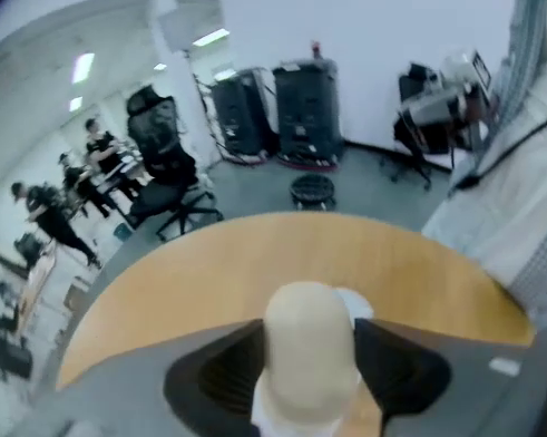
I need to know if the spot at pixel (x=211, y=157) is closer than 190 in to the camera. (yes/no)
Yes.

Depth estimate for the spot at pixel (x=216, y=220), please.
139.9 cm.

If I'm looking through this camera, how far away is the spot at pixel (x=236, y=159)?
203.0 cm.

